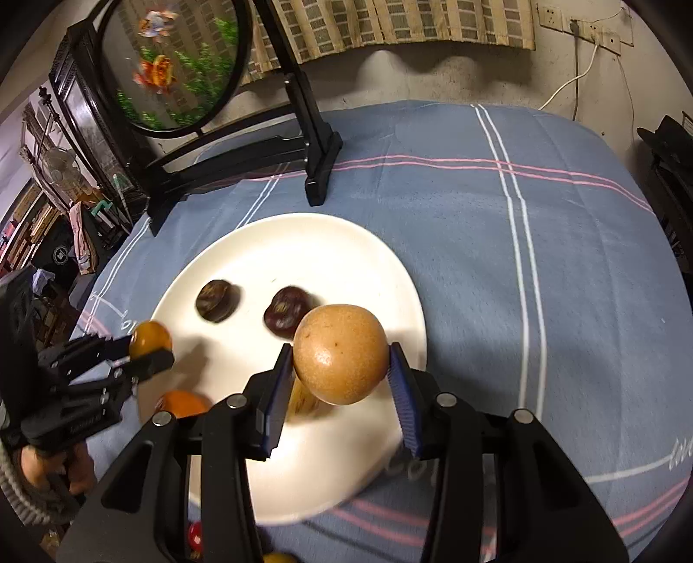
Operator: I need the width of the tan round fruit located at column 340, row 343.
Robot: roughly 3.9 centimeters
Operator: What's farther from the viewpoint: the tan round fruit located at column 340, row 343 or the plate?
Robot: the plate
